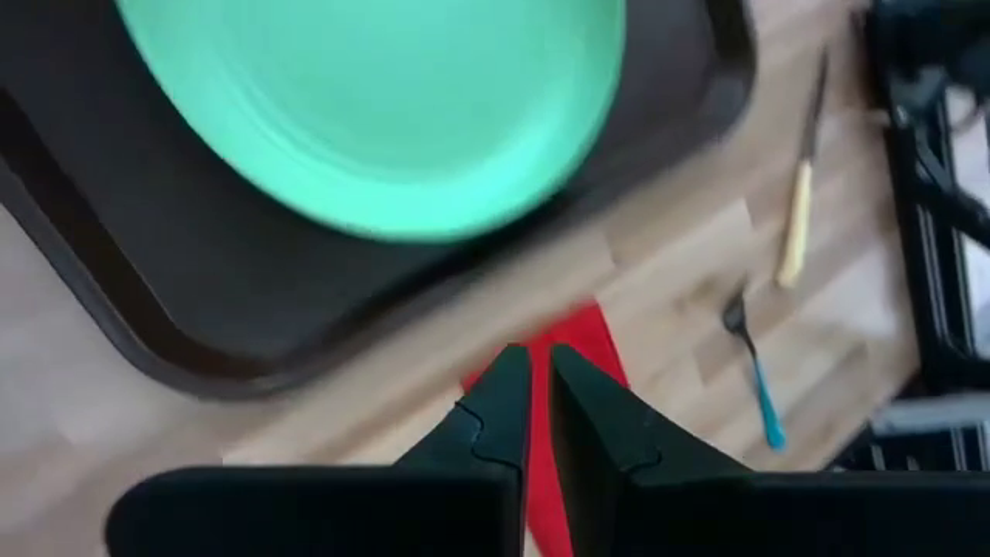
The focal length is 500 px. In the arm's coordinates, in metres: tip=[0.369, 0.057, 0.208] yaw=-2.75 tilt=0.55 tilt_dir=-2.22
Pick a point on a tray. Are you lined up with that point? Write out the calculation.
Tray: pixel (235, 294)
Going straight down, the gripper lands at: (351, 292)
Offset right in the image ≈ -0.061 m
Offset up in the image ≈ 0.002 m
Image right, in the arm's axes = (cos(yaw), sin(yaw)) = (cos(-2.75), sin(-2.75)) = (-0.924, -0.382)
Image up, in the arm's axes = (-sin(yaw), cos(yaw)) = (0.382, -0.924)
Move = offset right * image right + offset up * image up = -0.061 * (-0.924, -0.382) + 0.002 * (0.382, -0.924) = (0.057, 0.021) m
New position = tip + move = (0.369, 0.057) + (0.057, 0.021) = (0.426, 0.078) m
Distance to move = sqrt(0.057^2 + 0.021^2) = 0.061 m
Lined up (within 0.02 m)? 0.061 >= 0.02, so no
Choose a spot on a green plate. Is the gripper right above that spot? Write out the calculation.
Green plate: pixel (404, 113)
Going straight down, the gripper lands at: (351, 292)
Offset right in the image ≈ 0.029 m
Offset up in the image ≈ 0.102 m
Image right, in the arm's axes = (cos(yaw), sin(yaw)) = (cos(-2.75), sin(-2.75)) = (-0.924, -0.382)
Image up, in the arm's axes = (-sin(yaw), cos(yaw)) = (0.382, -0.924)
Move = offset right * image right + offset up * image up = 0.029 * (-0.924, -0.382) + 0.102 * (0.382, -0.924) = (0.012, -0.105) m
New position = tip + move = (0.369, 0.057) + (0.012, -0.105) = (0.381, -0.048) m
Distance to move = sqrt(0.012^2 + (-0.105)^2) = 0.106 m
Lined up (within 0.02 m)? 0.106 >= 0.02, so no
